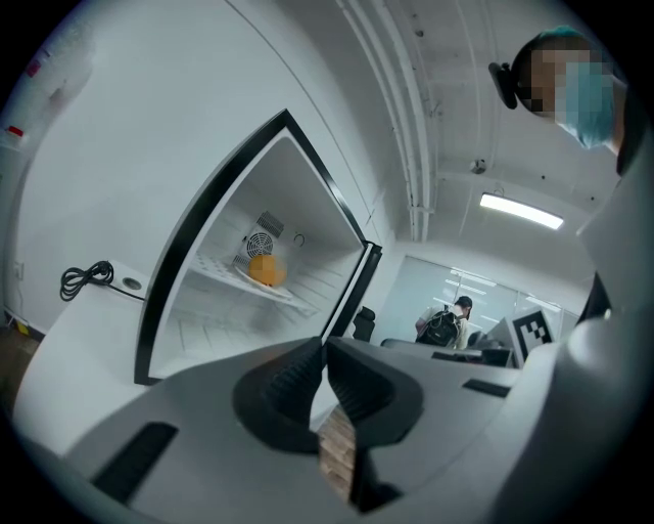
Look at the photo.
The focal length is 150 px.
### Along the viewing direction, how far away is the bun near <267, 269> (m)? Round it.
~0.3 m

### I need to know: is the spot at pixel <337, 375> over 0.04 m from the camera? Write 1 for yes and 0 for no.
1

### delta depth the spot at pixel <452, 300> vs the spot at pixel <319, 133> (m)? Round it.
~1.5 m

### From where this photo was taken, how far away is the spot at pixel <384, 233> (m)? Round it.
~2.4 m

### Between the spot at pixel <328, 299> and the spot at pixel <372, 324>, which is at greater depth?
the spot at pixel <372, 324>

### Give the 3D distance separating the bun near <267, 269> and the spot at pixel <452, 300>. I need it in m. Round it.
~3.3 m

